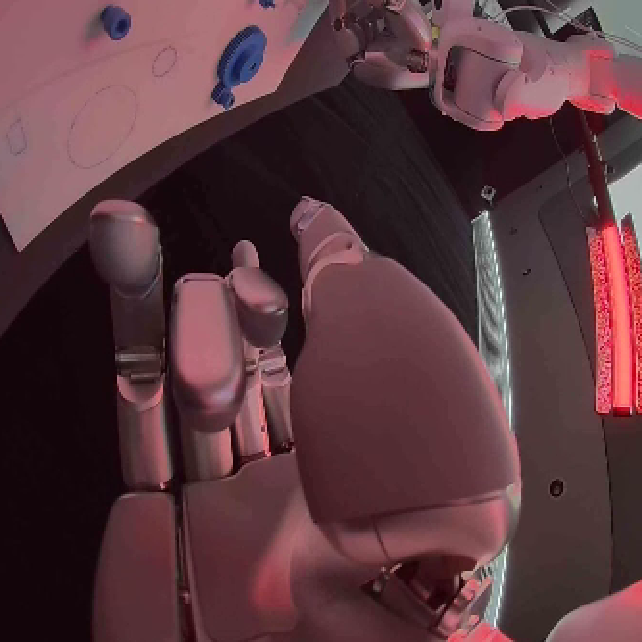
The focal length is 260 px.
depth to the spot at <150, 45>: 114 mm
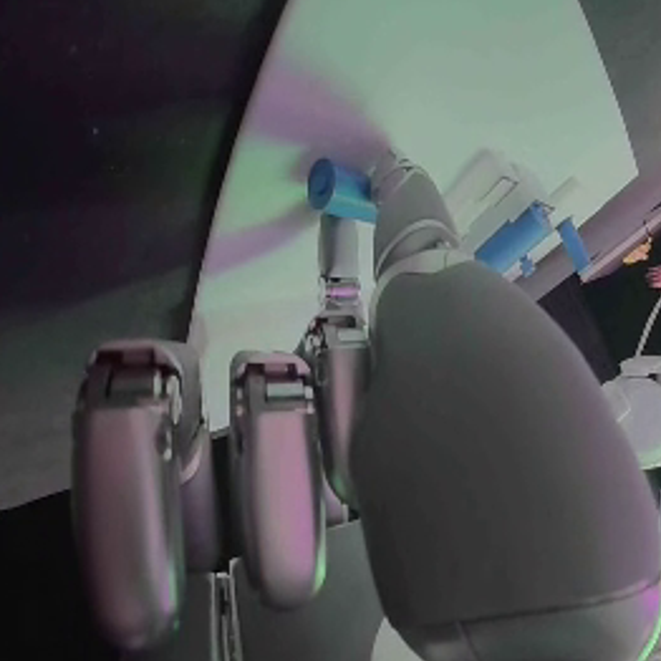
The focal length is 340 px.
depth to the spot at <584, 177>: 201 mm
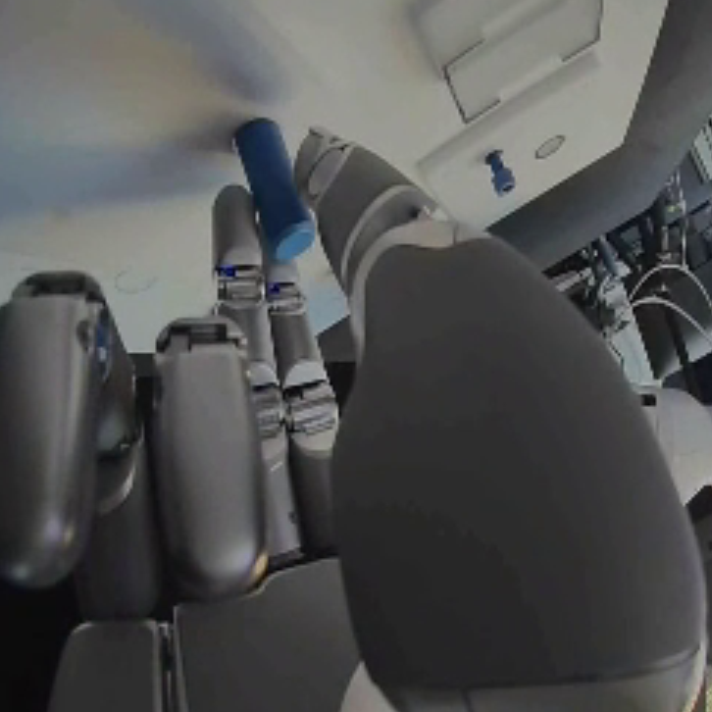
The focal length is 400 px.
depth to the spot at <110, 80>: 95 mm
